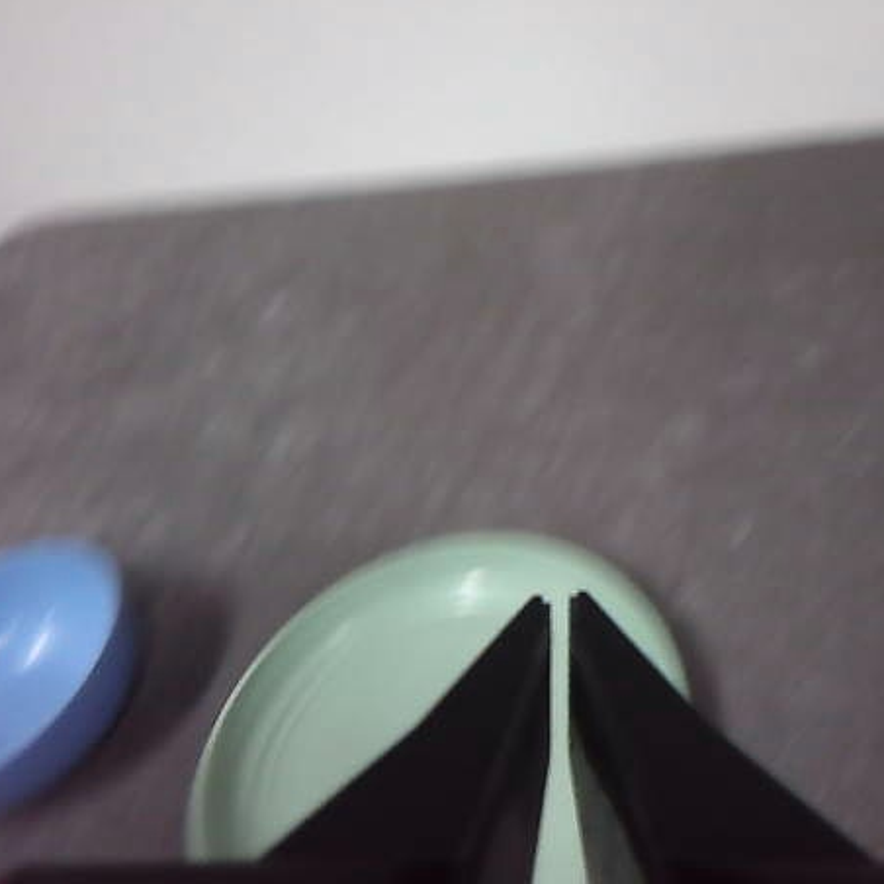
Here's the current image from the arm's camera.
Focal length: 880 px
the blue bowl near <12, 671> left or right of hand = left
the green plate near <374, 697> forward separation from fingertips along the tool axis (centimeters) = 21
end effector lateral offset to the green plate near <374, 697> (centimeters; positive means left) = +8
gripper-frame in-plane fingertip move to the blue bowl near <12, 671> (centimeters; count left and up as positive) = +27, -21
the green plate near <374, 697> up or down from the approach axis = down
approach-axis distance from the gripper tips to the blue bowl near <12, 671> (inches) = 10
